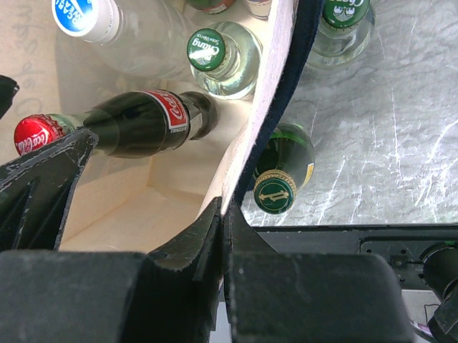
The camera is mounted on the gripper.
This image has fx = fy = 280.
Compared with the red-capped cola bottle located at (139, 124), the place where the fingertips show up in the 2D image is lower.
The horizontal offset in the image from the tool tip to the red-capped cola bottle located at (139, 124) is 6.6cm to the left.
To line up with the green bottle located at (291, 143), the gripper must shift right.
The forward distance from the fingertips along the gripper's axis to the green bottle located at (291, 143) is 10.1cm.
